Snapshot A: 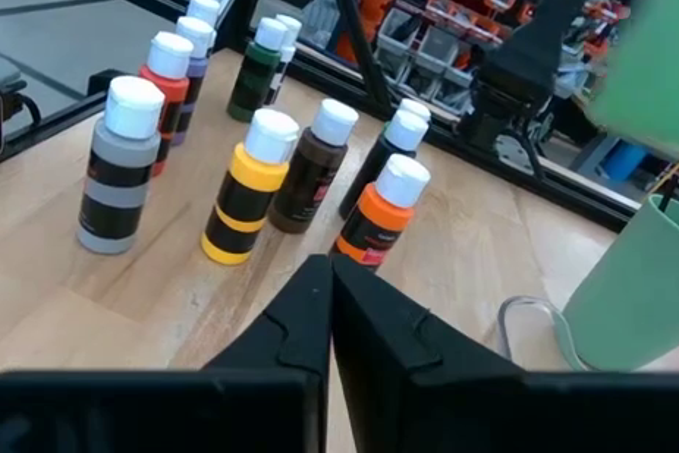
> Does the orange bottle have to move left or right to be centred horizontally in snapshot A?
Right
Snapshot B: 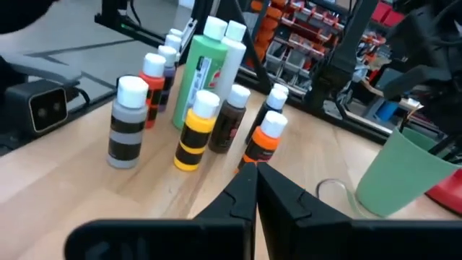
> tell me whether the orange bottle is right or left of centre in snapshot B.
Left
